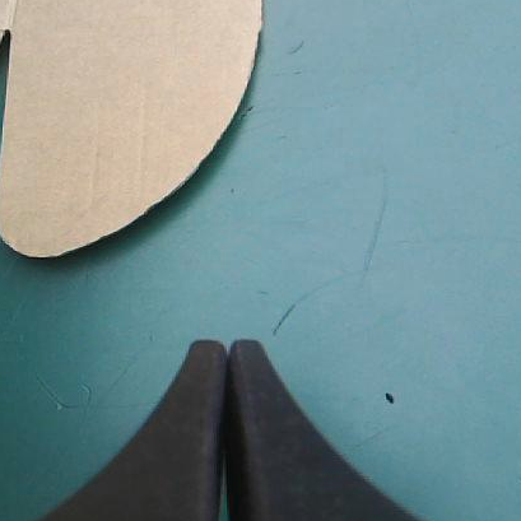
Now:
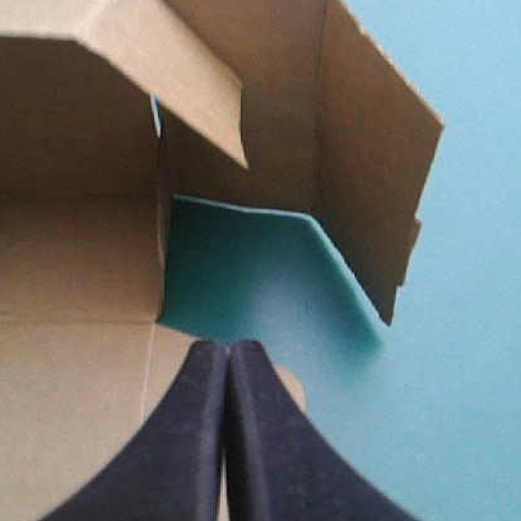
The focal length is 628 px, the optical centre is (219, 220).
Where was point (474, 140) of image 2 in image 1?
out of view
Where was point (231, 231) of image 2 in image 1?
out of view
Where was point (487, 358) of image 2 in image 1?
out of view
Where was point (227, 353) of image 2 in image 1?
on the gripper
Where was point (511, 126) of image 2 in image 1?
out of view
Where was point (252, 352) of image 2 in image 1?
on the gripper
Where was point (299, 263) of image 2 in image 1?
out of view
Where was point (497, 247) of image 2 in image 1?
out of view
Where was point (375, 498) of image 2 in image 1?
on the gripper
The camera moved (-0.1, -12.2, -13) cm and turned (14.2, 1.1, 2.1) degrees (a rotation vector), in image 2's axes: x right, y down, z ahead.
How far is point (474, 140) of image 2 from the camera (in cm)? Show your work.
Match in image 1: out of view, so can't triangulate
Estimated depth ≈ 47.1 cm
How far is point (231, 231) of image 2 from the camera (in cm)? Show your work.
Match in image 1: out of view, so can't triangulate
Estimated depth ≈ 44.2 cm
